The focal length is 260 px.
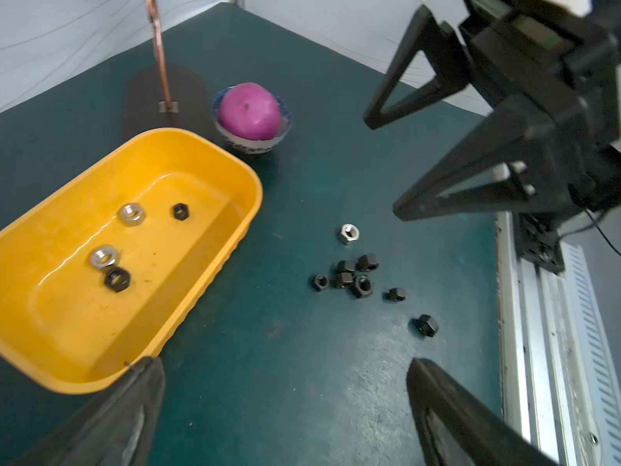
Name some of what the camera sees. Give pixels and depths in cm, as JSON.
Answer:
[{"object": "storage box", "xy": [77, 314], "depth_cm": 23.1}, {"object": "nuts", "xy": [111, 253], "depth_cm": 25.9}]

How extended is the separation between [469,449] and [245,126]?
33.5 cm

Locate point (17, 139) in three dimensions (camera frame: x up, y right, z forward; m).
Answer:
(0.113, -0.379, 0.296)

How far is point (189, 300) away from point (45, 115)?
35.8 cm

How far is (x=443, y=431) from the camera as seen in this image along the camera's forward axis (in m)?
0.085

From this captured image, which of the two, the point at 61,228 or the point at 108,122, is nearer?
the point at 61,228

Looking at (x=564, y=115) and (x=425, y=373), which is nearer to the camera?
(x=425, y=373)

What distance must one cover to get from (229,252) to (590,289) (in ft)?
1.754

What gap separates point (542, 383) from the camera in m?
0.339

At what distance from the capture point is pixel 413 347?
12.40 inches

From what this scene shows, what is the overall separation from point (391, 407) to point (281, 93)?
484mm

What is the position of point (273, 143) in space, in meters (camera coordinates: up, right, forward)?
(0.115, -0.053, 0.351)

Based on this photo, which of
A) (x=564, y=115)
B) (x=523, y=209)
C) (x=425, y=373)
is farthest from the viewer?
(x=523, y=209)

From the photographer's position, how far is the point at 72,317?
228mm

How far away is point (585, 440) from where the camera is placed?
31.7cm

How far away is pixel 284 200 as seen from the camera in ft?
1.205

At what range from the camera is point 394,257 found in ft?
1.217

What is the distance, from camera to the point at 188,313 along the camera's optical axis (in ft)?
0.857
